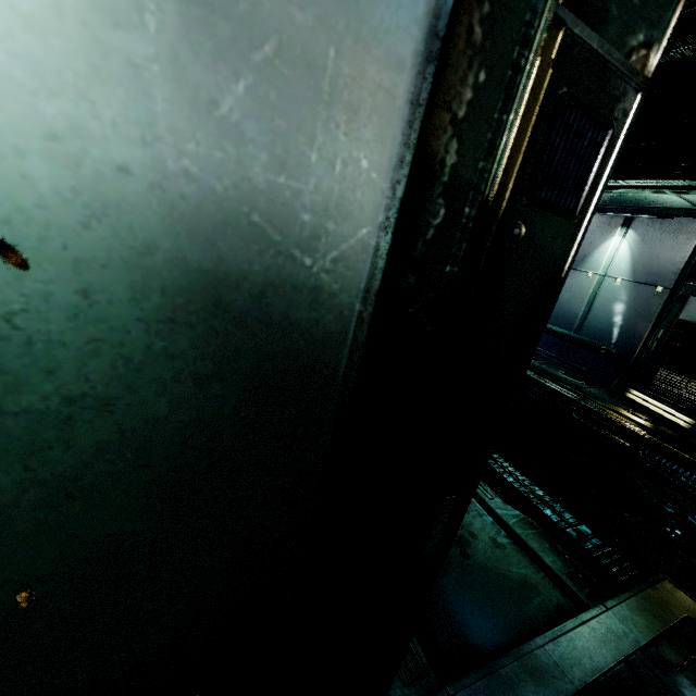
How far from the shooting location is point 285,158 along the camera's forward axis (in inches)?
18.2

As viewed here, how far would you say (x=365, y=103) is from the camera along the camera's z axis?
1.57ft

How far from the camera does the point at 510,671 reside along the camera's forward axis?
6.77 feet

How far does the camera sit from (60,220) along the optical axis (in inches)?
15.5

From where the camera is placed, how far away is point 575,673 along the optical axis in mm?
2137

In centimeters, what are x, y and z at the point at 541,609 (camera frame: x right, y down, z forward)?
(145, 196, 261)

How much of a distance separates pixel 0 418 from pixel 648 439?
8279 millimetres

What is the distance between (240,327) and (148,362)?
135 mm

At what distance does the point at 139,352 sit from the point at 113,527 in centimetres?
31

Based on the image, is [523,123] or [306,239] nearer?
[306,239]

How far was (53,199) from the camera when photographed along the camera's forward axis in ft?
1.26

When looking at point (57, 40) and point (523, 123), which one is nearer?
point (57, 40)

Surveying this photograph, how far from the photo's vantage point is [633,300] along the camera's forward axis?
940 centimetres

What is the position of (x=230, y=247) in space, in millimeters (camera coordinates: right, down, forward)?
(-162, -138, 477)

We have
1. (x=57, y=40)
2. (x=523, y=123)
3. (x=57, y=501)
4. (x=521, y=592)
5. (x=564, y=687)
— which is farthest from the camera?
(x=521, y=592)

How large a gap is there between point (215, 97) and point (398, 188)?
275 millimetres

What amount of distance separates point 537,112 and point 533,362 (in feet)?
33.9

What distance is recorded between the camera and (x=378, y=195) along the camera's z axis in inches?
21.1

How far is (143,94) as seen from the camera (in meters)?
0.38

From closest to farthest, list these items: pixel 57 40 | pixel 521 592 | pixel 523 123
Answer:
pixel 57 40 → pixel 523 123 → pixel 521 592

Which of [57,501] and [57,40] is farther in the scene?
[57,501]

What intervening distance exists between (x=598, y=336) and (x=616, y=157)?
11562mm

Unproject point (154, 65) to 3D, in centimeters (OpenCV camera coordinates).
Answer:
(-21, -31, 38)
